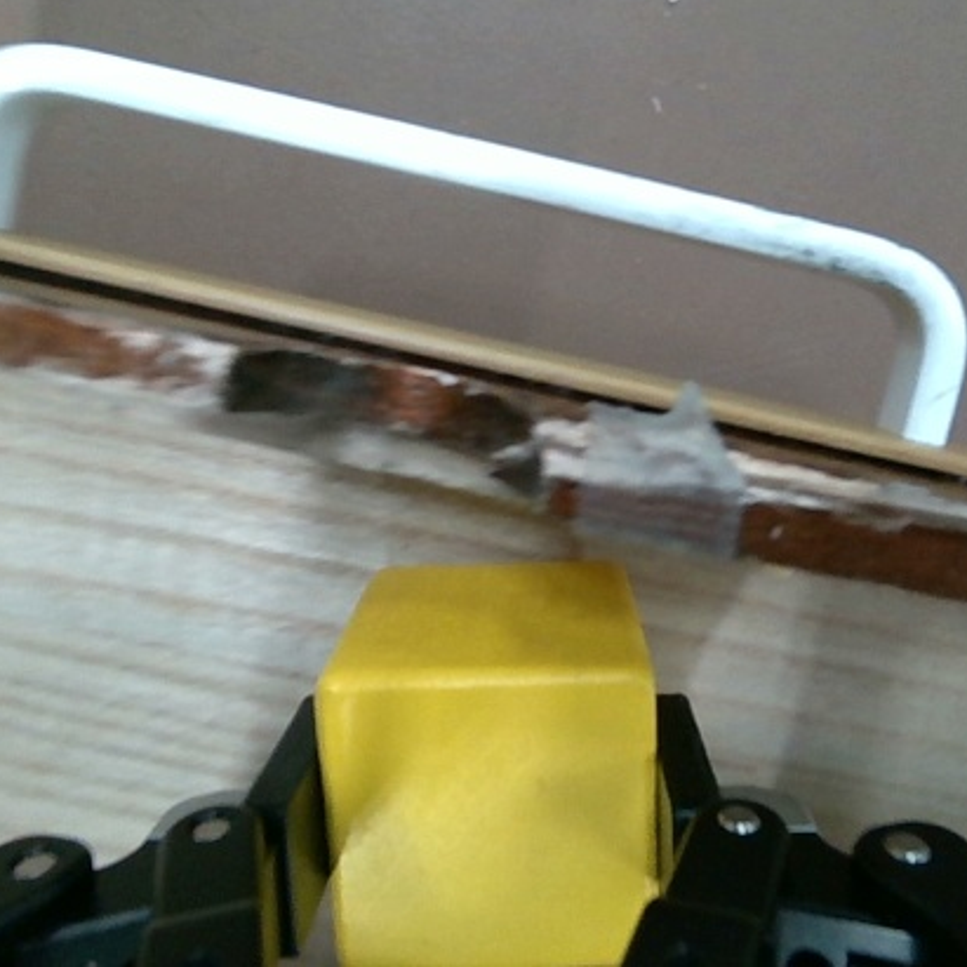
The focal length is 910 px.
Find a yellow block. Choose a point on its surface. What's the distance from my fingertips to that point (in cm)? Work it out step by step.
Where the fingertips would meet: pixel (496, 737), depth ~ 16.4 cm
Yellow block: pixel (485, 697), depth ~ 12.8 cm
Ahead = object depth - fingertip depth = 12.8 - 16.4 = -3.6 cm
Right of the fingertips ~ 0.1 cm
Down from the fingertips ~ -1.9 cm
Straight-line distance = sqrt(ahead**2 + right**2 + down**2) = sqrt((-3.6)**2 + 0.1**2 + (-1.9)**2) = 4.1 cm
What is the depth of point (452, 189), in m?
0.282
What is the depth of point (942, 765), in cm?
18.8
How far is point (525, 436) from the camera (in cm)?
11.5
